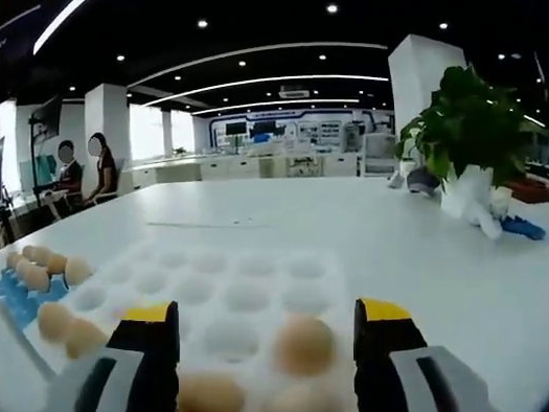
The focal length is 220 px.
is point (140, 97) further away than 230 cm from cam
Yes.

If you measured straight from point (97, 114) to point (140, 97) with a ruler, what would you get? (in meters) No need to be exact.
They're about 2.11 m apart.

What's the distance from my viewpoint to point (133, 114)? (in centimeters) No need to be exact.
It's 488 cm away.

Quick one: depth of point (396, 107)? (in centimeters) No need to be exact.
Close to 328 cm.

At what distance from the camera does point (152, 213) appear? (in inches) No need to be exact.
Somewhere near 23 in.

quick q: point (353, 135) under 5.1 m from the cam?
Yes.

